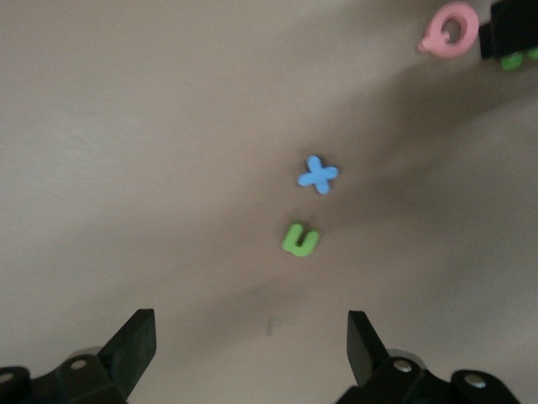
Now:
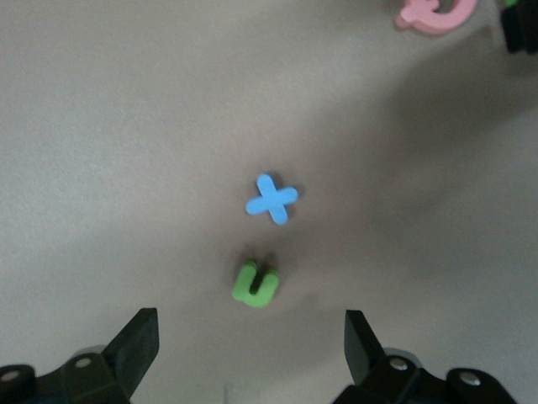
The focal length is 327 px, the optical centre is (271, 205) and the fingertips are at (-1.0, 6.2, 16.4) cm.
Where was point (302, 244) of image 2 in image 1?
[339, 209]
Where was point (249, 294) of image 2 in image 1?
[295, 246]
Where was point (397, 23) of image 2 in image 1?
[418, 49]
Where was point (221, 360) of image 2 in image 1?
[268, 298]
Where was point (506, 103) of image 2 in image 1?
[482, 104]
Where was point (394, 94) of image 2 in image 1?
[404, 93]
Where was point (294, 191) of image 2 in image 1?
[335, 169]
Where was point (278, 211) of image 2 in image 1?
[322, 184]
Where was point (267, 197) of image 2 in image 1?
[315, 173]
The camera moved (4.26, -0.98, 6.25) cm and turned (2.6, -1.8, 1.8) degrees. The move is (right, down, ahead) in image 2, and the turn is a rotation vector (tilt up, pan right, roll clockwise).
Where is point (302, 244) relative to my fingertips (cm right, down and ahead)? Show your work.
Match in image 1: (339, 209)
Lens distortion: small
Without the rotation = (339, 209) rotated by (-2.6, 1.8, -1.8) degrees = (350, 222)
Shift in x = 350 - 302 = 48 px
Pixels from centre = 350 - 271 = 79 px
Depth = (focal length · move right - pixels from centre · move ahead) / shift = (327 · 4.26 - 79 · 6.25) / 48 = (1393.02 - 493.75) / 48 = 899.27 / 48 = 18.7 cm
Right of the camera = (x - centre x) · depth / focal length = (302 - 271) · 18.7 / 327 = 1.8 cm
Down from the camera = (y - centre y) · depth / focal length = (244 - 205) · 18.7 / 327 = 2.2 cm
From the fingertips = (right, down, depth) - fingertips = (1.8, 2.2, 18.7) - (-1.0, 6.2, 16.4) = (2.8, -4.0, 2.3) cm
If I closed now, would that point be between the fingertips? no
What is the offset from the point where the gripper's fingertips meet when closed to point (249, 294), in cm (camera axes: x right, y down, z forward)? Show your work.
Match in image 1: (295, 246)
Lens distortion: small
Without the rotation = (295, 246) rotated by (-2.6, 1.8, -1.8) degrees = (307, 260)
Shift in x = 307 - 249 = 58 px
Pixels from centre = 307 - 271 = 36 px
Depth = (focal length · move right - pixels from centre · move ahead) / shift = (327 · 4.26 - 36 · 6.25) / 58 = (1393.02 - 225) / 58 = 1168.02 / 58 = 20.1 cm
Right of the camera = (x - centre x) · depth / focal length = (249 - 271) · 20.1 / 327 = -1.4 cm
Down from the camera = (y - centre y) · depth / focal length = (294 - 205) · 20.1 / 327 = 5.5 cm
From the fingertips = (right, down, depth) - fingertips = (-1.4, 5.5, 20.1) - (-1.0, 6.2, 16.4) = (-0.4, -0.7, 3.7) cm
If I closed now, would that point be between the fingertips? no
